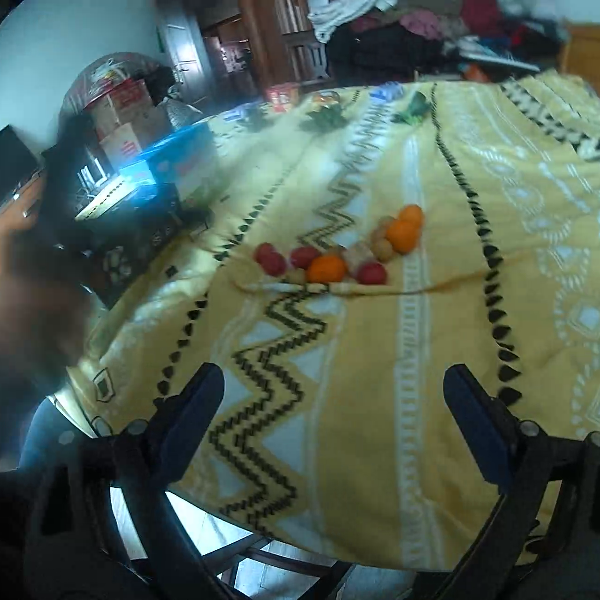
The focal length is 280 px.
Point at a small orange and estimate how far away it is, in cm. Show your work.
Pixel: (404, 234)
Endpoints: (392, 224), (415, 247)
Span in the image = √((415 − 392)² + (247 − 224)²) = 33 px
Real span ≈ 3.7 cm
Depth = focal length × real span ÷ span in the image = 280 × 3.7 ÷ 33 = 31.4 cm
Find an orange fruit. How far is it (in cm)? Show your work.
Pixel: (329, 267)
Endpoints: (308, 268), (346, 268)
Span in the image = 346 − 308 = 38 px
Real span ≈ 4.0 cm
Depth = focal length × real span ÷ span in the image = 280 × 4.0 ÷ 38 = 29.5 cm
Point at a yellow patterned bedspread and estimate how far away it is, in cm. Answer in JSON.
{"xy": [555, 272], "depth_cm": 21.9}
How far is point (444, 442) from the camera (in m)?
0.16
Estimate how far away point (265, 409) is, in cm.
19.4
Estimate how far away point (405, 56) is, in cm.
104.9
